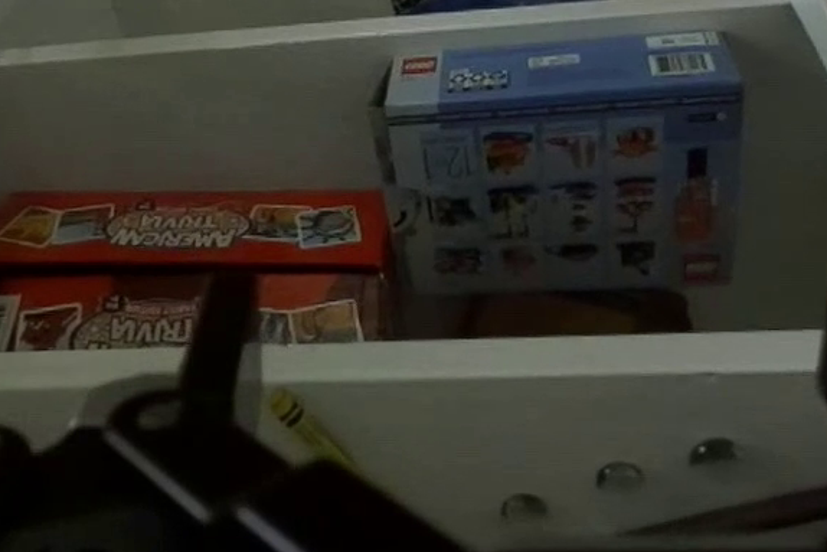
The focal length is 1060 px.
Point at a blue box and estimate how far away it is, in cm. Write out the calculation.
Pixel: (555, 141)
Endpoints: (387, 166), (740, 158)
Size in the image = sqrt((740 - 387)^2 + (166 - 158)^2) = 353 px
Real size: about 19.3 cm
Distance from the camera = focal length * real size / size in the image = 1060 * 19.3 / 353 = 58.0 cm
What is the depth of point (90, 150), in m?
0.700
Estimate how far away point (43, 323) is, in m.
0.643
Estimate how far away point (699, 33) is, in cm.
59.1
